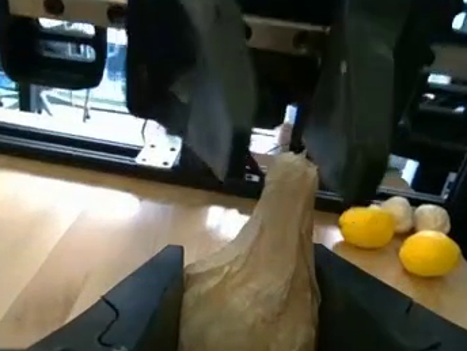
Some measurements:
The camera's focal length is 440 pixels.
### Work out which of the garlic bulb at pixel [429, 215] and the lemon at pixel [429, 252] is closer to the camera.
It looks like the lemon is nearer.

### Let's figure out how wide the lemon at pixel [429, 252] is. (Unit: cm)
I'd say 6.2 cm.

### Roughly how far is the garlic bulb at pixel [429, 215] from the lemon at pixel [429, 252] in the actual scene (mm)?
approx 89 mm

